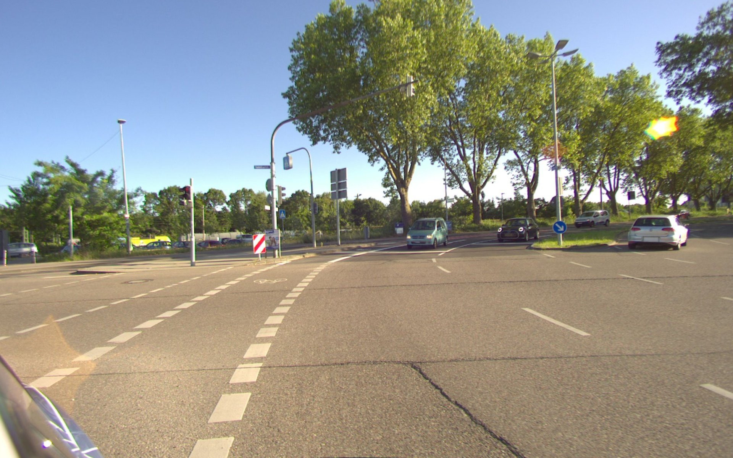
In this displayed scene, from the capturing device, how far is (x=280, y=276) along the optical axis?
1140cm

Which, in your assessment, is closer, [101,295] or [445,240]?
[101,295]

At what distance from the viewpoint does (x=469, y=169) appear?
40474 millimetres

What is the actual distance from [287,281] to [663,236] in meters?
14.6

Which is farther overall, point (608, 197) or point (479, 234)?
point (608, 197)

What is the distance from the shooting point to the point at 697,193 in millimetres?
72797

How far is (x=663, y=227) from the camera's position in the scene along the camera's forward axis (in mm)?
14911

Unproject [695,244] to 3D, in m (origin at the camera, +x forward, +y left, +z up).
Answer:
(18.85, -16.53, -0.78)

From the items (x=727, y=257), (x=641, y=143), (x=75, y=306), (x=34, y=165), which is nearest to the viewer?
(x=75, y=306)

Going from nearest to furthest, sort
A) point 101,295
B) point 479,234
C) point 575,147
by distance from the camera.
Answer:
point 101,295, point 479,234, point 575,147

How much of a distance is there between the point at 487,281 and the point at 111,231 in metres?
26.8

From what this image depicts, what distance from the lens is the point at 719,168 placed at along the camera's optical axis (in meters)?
73.1

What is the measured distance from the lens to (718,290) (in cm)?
728

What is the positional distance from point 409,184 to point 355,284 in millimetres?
30506

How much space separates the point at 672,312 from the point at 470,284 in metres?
3.65

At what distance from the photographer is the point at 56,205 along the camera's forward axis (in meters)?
25.5

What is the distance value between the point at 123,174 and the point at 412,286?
24102mm

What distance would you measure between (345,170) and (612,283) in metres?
17.1

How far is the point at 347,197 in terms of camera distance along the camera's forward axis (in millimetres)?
23232

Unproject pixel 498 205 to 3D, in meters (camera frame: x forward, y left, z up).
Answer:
(63.12, -22.79, 3.56)

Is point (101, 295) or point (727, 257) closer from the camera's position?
point (101, 295)

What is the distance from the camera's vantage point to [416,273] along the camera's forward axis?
35.1ft

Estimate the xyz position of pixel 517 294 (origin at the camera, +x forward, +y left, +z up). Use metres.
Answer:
(7.34, -3.02, -1.24)
